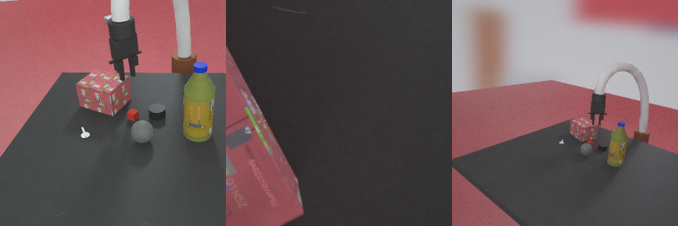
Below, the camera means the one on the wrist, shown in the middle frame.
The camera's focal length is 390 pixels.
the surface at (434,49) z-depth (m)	0.24
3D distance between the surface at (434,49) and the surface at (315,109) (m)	0.08
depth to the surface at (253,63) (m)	0.22
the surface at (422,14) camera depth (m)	0.24
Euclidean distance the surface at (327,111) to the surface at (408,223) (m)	0.08
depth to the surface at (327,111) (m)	0.23
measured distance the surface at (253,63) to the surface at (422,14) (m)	0.10
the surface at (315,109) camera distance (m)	0.23
